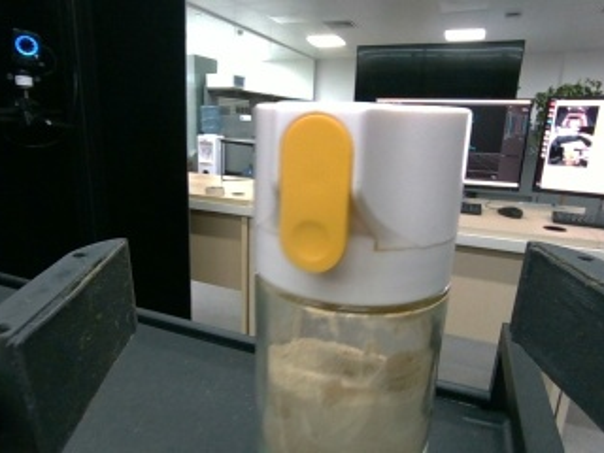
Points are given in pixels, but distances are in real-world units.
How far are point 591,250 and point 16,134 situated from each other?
171.7 cm

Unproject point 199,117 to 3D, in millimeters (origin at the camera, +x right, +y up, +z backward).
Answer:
(-1048, 1102, -4129)

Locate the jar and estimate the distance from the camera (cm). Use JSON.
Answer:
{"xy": [355, 284], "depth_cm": 9.6}

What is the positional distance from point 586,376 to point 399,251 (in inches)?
1.61

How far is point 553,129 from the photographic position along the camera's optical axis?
151.9 centimetres

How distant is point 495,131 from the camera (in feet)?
5.301

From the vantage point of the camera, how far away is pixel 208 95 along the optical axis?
414.8 cm

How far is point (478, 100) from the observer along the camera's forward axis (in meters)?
1.613

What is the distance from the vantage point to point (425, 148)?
0.093 metres

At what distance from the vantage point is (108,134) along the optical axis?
4.426ft

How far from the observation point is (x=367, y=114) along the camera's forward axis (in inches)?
3.41

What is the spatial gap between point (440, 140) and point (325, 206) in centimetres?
3.1

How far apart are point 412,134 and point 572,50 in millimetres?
4724

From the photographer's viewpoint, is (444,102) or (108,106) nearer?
(108,106)

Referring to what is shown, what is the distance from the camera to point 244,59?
417.9 cm

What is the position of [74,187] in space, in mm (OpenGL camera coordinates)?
(-758, 129, -1329)

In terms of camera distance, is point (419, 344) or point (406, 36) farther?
point (406, 36)

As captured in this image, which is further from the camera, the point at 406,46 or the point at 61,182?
the point at 406,46
